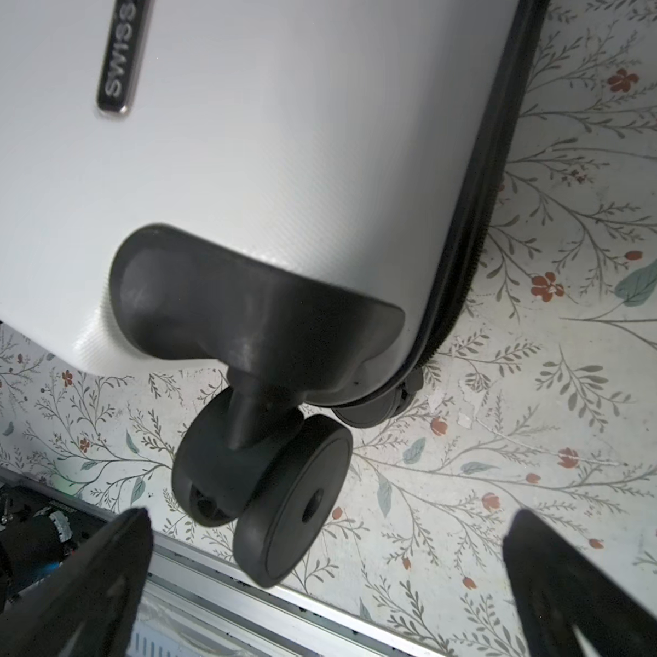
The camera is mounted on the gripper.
If the luggage @ x=181, y=181 gets towed away from the middle of the image, which side goes last, left or right?
right
Counting pixel rows from the top of the image, which of the black twin wheel @ x=272, y=484 or the luggage @ x=181, y=181 has the higher row index?
the black twin wheel
